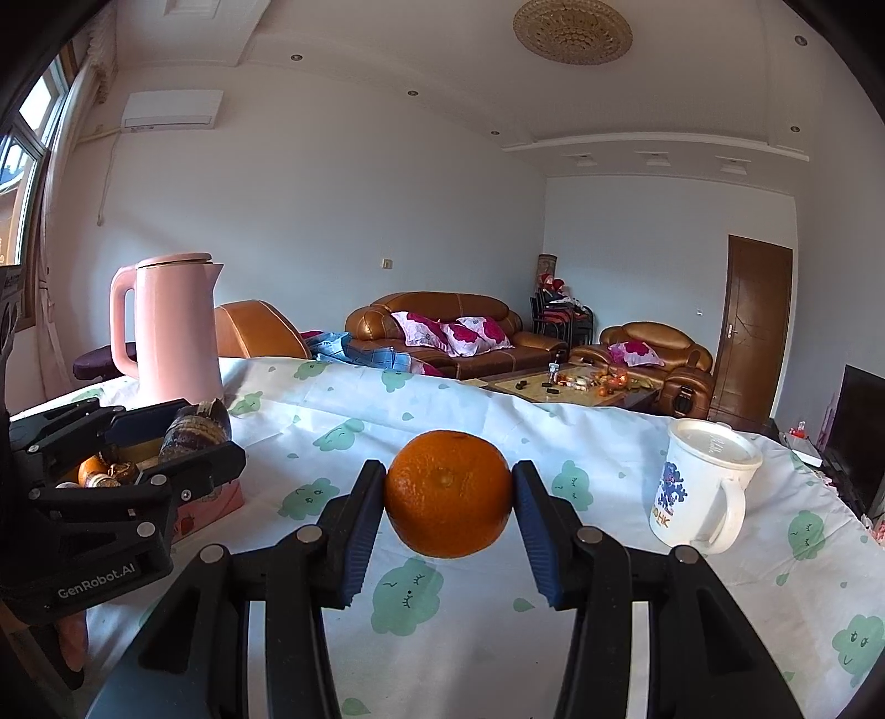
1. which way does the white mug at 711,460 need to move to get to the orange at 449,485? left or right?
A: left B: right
A
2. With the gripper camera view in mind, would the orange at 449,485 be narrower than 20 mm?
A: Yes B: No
B
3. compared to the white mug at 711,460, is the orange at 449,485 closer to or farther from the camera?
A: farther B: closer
B
